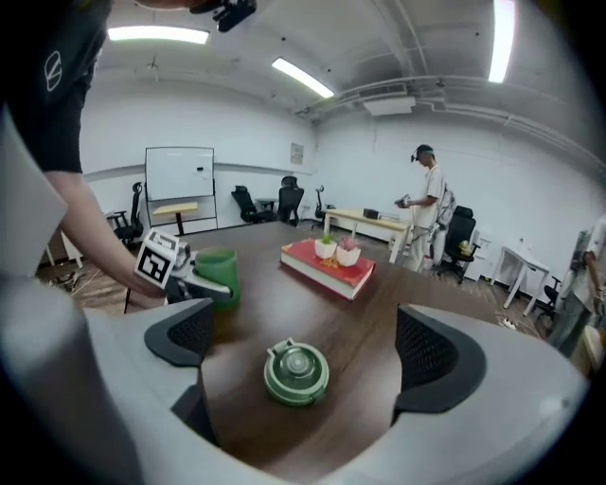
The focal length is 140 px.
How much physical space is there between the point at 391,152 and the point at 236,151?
337.8cm

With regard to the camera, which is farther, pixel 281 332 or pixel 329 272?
pixel 329 272

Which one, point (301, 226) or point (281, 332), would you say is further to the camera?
point (301, 226)

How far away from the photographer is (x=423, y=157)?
1082 millimetres

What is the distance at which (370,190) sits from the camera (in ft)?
10.131

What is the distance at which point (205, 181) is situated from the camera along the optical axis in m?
2.339

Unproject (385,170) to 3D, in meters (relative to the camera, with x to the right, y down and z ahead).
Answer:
(1.857, -1.443, 2.731)

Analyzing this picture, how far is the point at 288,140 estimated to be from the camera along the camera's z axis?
3.378 m

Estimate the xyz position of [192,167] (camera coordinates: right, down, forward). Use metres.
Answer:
(-1.998, -1.263, 2.084)

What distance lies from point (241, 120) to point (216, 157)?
1021mm

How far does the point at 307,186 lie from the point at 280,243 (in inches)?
155.36

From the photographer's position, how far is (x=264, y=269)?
1.448ft

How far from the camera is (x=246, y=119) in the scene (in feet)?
8.357

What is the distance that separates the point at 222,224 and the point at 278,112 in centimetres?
314.6

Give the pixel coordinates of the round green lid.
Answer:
(295, 372)

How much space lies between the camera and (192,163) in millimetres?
2061

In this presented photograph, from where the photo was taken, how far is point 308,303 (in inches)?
12.45

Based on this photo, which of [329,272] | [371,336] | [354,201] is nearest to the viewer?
[371,336]
